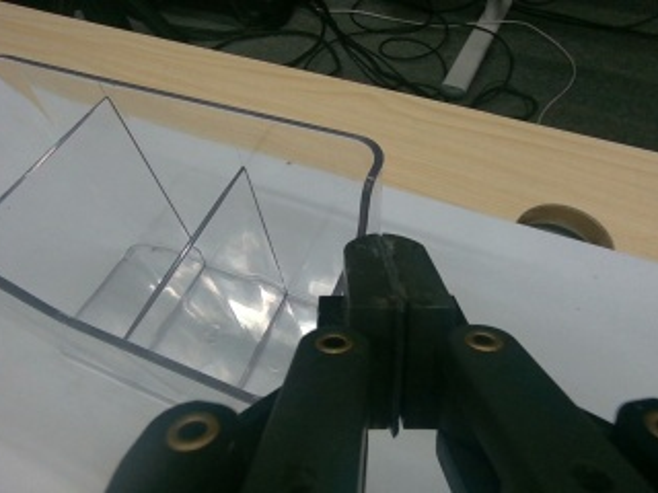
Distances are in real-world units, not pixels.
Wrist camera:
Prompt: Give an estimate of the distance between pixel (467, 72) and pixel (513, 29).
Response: 11.6 inches

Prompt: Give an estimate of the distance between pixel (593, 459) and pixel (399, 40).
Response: 57.6 inches

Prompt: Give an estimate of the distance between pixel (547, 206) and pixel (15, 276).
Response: 10.8 inches

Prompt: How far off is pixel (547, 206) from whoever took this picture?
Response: 9.5 inches

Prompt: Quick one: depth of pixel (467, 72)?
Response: 47.3 inches

